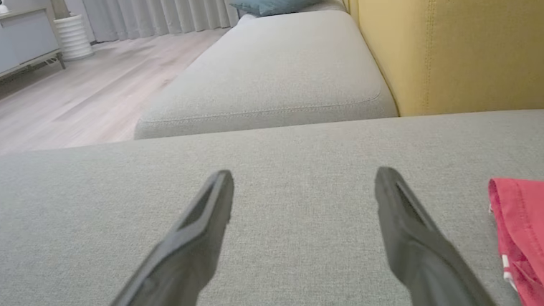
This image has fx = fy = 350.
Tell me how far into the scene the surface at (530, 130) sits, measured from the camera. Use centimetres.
41.3 centimetres.
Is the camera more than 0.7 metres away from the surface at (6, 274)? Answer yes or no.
No.
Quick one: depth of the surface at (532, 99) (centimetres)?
55.8 centimetres.
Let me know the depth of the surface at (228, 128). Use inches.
28.5 inches.
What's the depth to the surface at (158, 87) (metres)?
2.200 metres.
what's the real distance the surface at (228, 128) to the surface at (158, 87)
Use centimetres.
163.1 centimetres.
